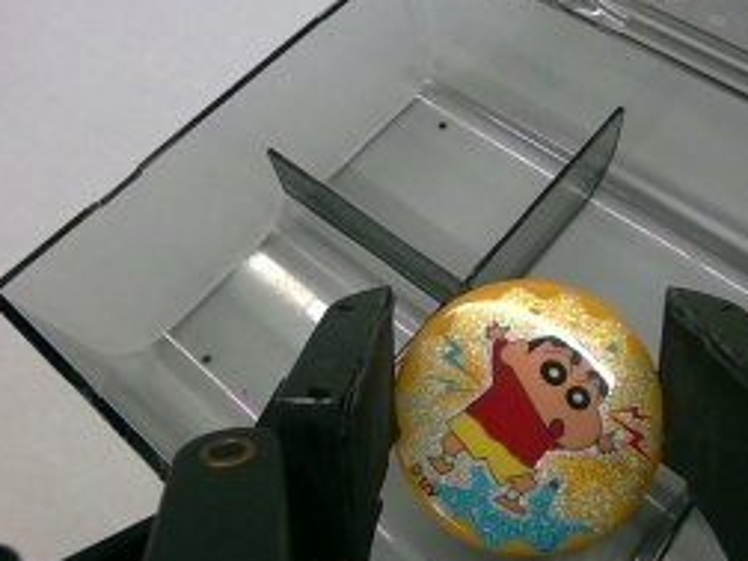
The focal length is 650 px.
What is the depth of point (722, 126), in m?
0.136
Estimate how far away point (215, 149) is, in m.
0.138
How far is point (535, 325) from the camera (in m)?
0.089
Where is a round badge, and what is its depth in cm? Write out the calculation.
Pixel: (529, 422)
Opposite edges: (528, 280), (528, 553)
Span in the image = 553 - 280 = 273 px
Actual span ≈ 3.7 cm
Distance from the camera = focal length × actual span / span in the image = 650 × 3.7 / 273 = 8.8 cm
